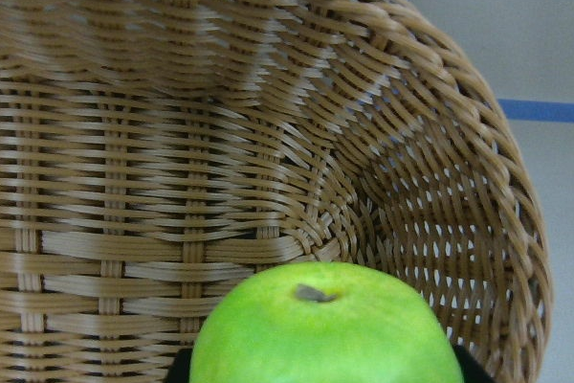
In the eye-in-hand camera, the up/down gap between the gripper's aim and the green apple at (315, 345) is 0.8 inches up.
